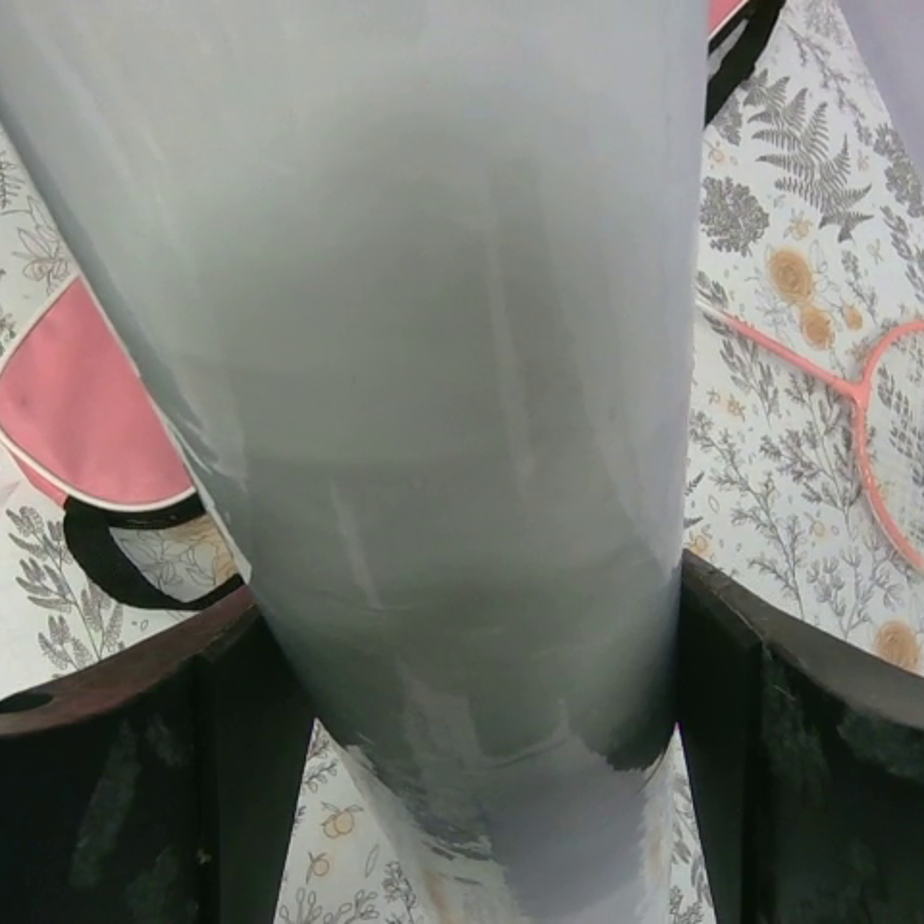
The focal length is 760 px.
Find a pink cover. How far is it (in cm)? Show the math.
Pixel: (74, 414)
Endpoints: (26, 329), (127, 511)
Span in the image = √((127 - 26)² + (511 - 329)²) = 208 px
Actual span ≈ 8.9 cm
Depth = focal length · actual span / span in the image = 760 · 8.9 / 208 = 32.5 cm
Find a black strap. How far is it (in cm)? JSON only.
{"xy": [95, 549], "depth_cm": 30.6}
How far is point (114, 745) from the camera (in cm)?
6.6
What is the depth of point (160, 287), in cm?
6.3
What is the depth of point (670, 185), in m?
0.067
